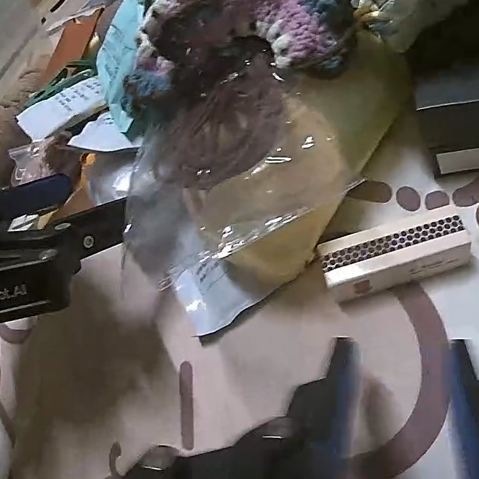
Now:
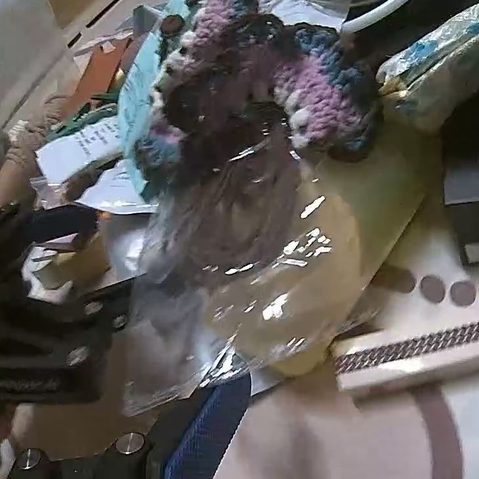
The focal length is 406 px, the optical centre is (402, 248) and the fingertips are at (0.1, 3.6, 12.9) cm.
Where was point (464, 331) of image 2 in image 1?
[442, 224]
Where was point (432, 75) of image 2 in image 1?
out of view
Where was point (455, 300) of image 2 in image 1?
[430, 207]
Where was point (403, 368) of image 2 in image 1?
[386, 261]
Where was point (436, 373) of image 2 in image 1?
[418, 266]
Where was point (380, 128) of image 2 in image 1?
[353, 51]
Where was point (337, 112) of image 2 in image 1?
[315, 36]
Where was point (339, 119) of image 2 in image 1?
[317, 41]
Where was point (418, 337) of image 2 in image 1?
[399, 232]
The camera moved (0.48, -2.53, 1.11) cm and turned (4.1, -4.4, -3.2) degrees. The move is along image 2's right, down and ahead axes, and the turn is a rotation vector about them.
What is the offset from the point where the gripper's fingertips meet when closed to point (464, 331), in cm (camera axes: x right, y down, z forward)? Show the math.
Same point in image 1: (442, 224)
Lens distortion: small
With the camera's turn undone = (442, 224) rotated by (-4.1, 4.4, 3.2) degrees = (474, 256)
Shift in y = 256 - 331 = -75 px
Pixels from centre = 256 - 248 = 8 px
Depth = (focal length · move down - pixels from centre · move ahead) / shift = (406 · (-2.53) - 8 · 1.11) / (-75) = (-1027.18 - 8.88) / (-75) = -1036.06 / (-75) = 13.8 cm
Right of the camera = (x - centre x) · depth / focal length = (464 - 402) · 13.8 / 406 = 2.1 cm
Down from the camera = (y - centre y) · depth / focal length = (331 - 248) · 13.8 / 406 = 2.8 cm
From the fingertips = (right, down, depth) - fingertips = (2.1, 2.8, 13.8) - (0.1, 3.6, 12.9) = (2.0, -0.8, 0.9) cm
Would the fingertips close on that exact spot? maybe
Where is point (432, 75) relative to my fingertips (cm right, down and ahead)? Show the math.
Same point in image 1: out of view, so can't triangulate
Depth by eye ≈ 11.8 cm
Right of the camera ≈ 0.9 cm
Down from the camera ≈ -5.4 cm
From the fingertips = (right, down, depth) - fingertips = (0.9, -5.4, 11.8) - (0.1, 3.6, 12.9) = (0.8, -9.0, -1.1) cm
Would the fingertips close on that exact spot? no
